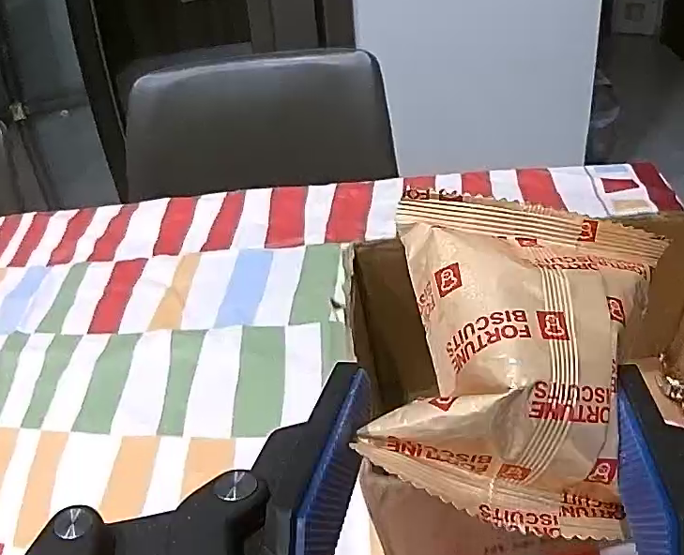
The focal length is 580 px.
> Which one is less deep in the scene, the surface at x=433, y=469 or the surface at x=205, y=50?
The surface at x=433, y=469.
> For this image, determine the depth of the surface at x=116, y=186. (in cm) Write numbers in words.
One hundred seventy-four centimetres.
> Tell me whether the surface at x=325, y=115 is closer to the camera than the surface at x=464, y=117. Reply YES or NO.
YES.
> the depth at the surface at x=626, y=507? (in cm) Write numbers in words.
Nine centimetres.
> Find the depth of the surface at x=610, y=172. (in cm) Write numbers in words.
Sixty-one centimetres.
